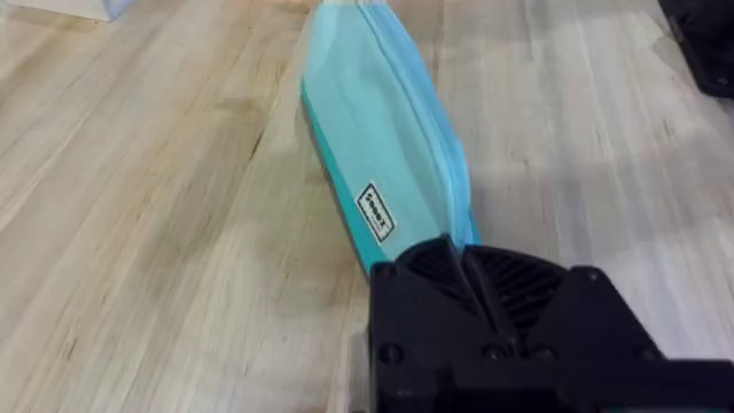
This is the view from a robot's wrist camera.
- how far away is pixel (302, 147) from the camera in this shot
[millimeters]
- 326 millimeters
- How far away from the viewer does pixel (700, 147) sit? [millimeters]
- 348 millimeters
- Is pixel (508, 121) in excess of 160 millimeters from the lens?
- Yes
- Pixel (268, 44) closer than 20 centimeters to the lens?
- No
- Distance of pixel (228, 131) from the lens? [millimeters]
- 332 millimeters
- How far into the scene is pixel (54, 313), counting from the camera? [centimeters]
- 24.6 centimeters
